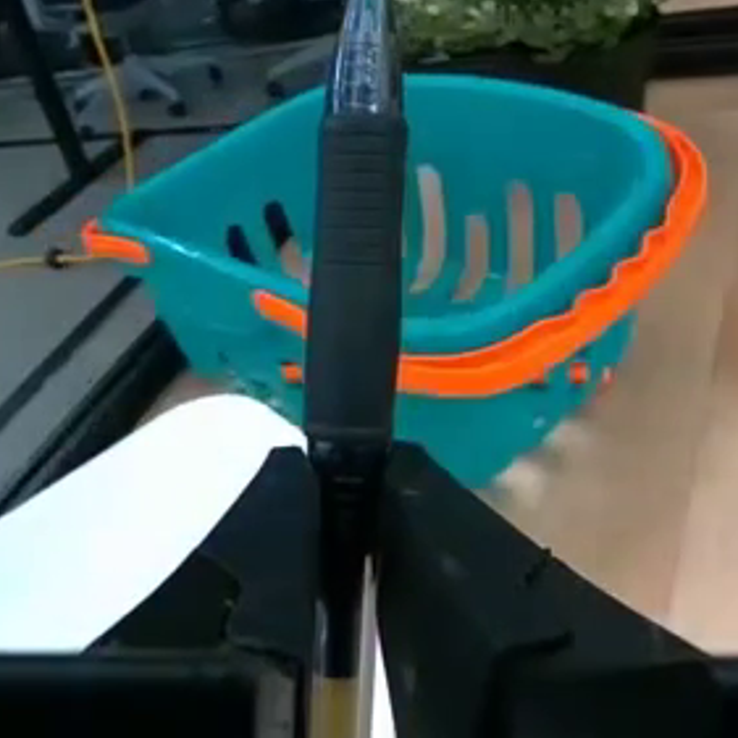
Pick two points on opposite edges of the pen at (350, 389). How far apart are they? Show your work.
Real size ≈ 1.1 cm
Edge pixels: (302, 387), (394, 392)
Size in the image = √((394 - 302)² + (392 - 387)²) = 92 px
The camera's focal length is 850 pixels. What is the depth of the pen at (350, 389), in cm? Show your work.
Depth = focal length × real size / size in the image = 850 × 1.1 / 92 = 10.2 cm
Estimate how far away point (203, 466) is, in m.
0.274
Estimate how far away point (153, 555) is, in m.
0.285
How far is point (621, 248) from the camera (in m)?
0.274
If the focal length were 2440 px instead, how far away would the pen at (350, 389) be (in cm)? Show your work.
Depth = focal length × real size / size in the image = 2440 × 1.1 / 92 = 29.2 cm
